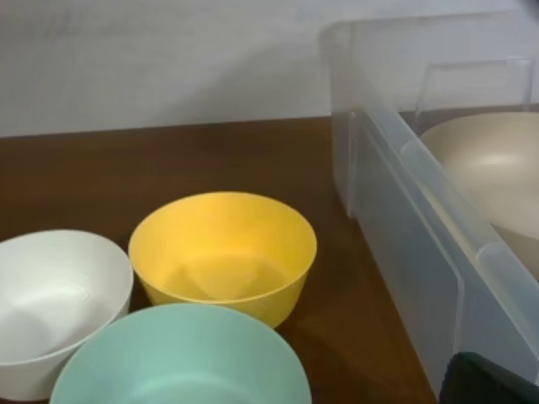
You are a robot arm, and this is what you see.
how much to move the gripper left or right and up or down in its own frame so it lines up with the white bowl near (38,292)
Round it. 4 inches left and 6 inches down
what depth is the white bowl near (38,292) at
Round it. about 14 inches
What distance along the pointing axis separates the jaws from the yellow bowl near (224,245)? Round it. about 11 inches
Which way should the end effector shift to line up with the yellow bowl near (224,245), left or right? right
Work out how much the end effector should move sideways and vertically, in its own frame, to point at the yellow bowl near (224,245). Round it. 1 inch right; 5 inches down
